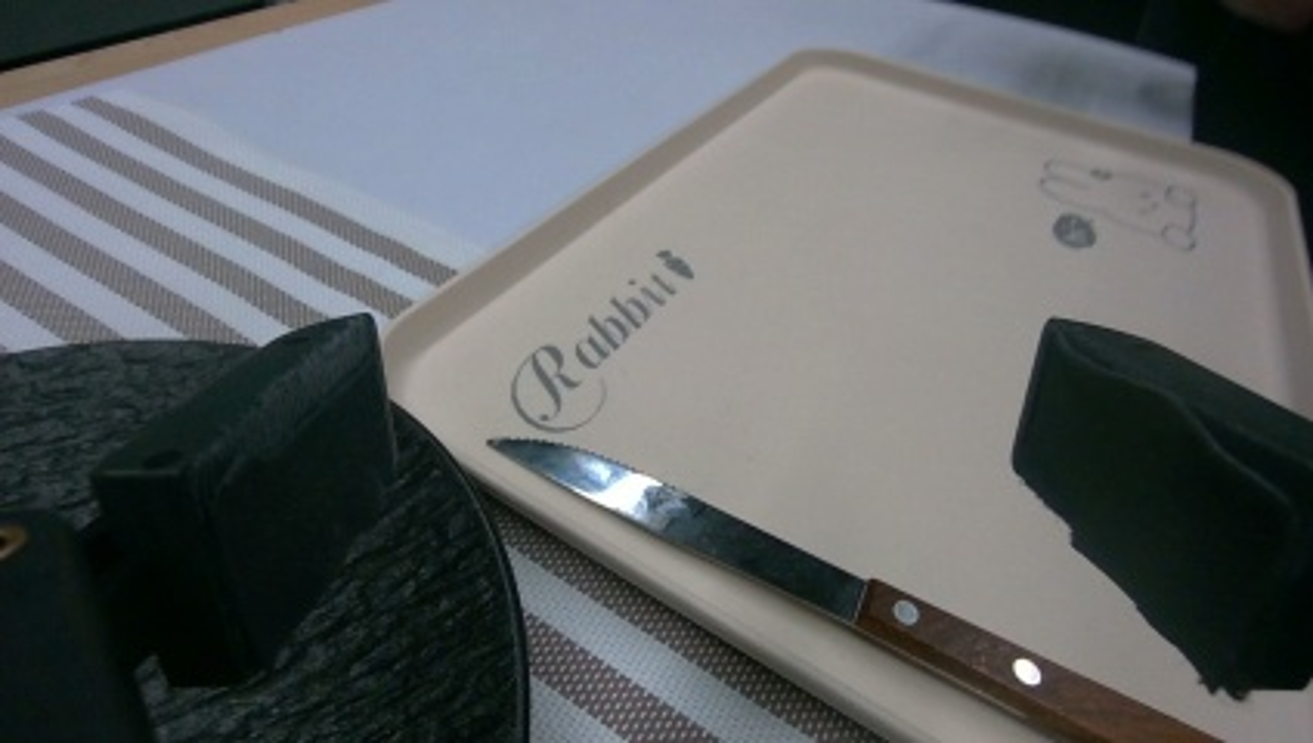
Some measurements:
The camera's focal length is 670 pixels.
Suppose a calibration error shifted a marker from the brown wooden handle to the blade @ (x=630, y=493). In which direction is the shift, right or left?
left
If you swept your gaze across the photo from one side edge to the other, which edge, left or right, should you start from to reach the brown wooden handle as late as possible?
left
